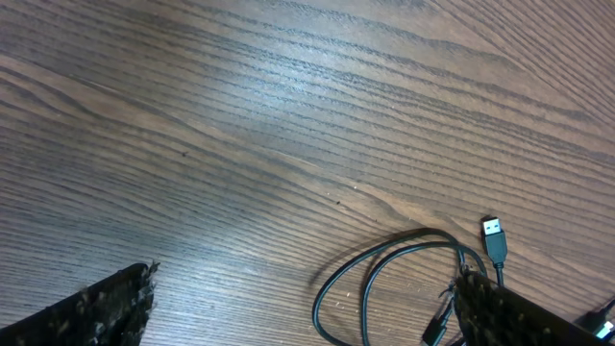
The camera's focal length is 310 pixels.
- What's the along-axis gap between the gripper tips and the small connector seen at column 494, row 236, in centimeters?
= 13.9
- Would the gripper have to move left or right to meet the small connector seen at column 494, row 236?
= right
